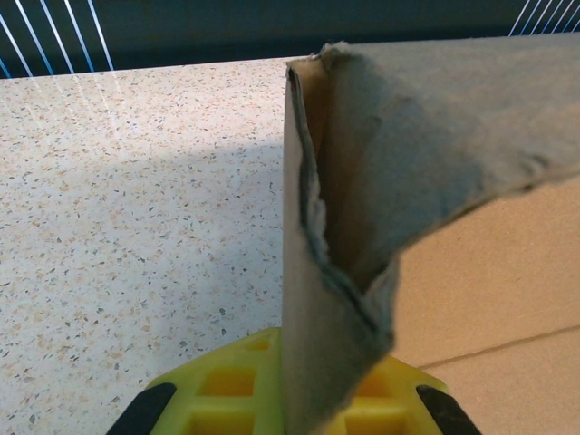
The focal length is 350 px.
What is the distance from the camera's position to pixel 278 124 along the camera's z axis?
1.014 ft

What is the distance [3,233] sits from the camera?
221 millimetres

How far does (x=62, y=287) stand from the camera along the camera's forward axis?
20.3 cm

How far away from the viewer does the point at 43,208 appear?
0.235 meters

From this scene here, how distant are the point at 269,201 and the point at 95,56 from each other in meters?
0.246

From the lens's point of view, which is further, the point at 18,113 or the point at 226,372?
the point at 18,113

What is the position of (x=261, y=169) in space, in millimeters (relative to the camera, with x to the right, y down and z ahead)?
(-22, -36, 274)

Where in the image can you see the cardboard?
(362, 181)

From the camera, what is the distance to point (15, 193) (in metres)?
0.241

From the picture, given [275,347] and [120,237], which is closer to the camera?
[275,347]

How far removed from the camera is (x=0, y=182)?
0.246 m

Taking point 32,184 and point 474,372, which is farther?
point 32,184

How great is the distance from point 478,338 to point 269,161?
185 millimetres

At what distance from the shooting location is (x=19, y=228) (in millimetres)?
224

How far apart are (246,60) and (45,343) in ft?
1.088

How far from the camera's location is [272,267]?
0.222 m

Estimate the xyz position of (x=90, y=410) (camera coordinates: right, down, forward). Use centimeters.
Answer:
(-9.6, 9.3, 16.7)

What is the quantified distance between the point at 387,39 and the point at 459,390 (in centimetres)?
39.1
